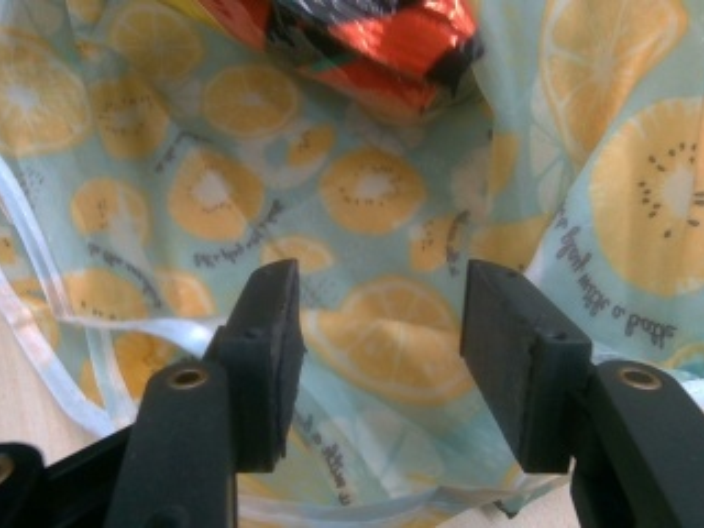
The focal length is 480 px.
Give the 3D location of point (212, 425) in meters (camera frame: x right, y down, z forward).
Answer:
(-0.017, 0.020, 0.058)

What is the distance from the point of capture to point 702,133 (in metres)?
0.110

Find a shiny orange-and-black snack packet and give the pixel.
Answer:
(368, 45)

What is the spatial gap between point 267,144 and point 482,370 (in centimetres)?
14.8

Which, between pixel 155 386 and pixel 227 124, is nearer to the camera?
pixel 155 386

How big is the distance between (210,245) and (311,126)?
0.221 ft

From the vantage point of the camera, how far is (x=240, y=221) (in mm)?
210

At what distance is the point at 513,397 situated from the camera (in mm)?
79

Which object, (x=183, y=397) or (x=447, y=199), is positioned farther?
(x=447, y=199)

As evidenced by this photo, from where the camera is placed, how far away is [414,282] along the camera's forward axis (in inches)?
7.65

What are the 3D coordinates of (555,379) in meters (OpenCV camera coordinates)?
(0.031, 0.017, 0.073)

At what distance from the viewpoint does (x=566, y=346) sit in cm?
7.1

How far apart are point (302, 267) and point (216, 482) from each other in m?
0.152

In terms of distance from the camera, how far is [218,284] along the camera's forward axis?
201mm

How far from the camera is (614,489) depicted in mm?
65

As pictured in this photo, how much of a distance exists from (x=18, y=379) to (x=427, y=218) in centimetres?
17.4

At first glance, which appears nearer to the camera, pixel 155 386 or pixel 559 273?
pixel 155 386

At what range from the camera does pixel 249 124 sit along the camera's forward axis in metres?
0.204
